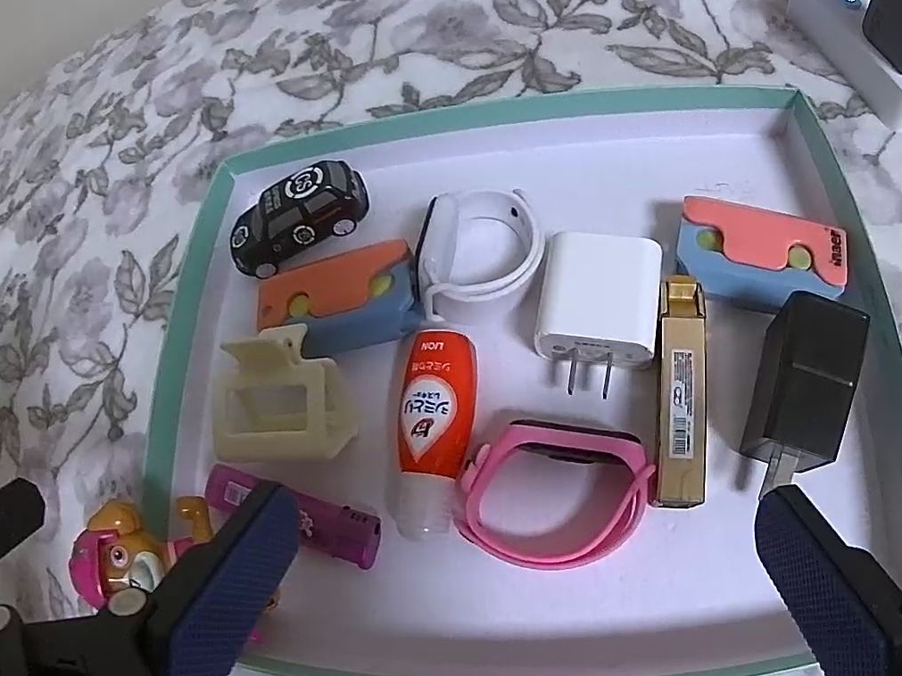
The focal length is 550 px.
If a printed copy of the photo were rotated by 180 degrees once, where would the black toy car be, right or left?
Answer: right
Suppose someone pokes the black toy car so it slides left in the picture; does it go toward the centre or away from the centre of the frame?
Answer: away from the centre
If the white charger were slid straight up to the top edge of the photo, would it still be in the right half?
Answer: yes
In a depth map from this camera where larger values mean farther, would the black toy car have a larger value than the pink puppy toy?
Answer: yes
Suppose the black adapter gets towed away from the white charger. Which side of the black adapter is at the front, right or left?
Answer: right
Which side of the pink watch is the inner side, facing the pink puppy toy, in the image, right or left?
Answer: left
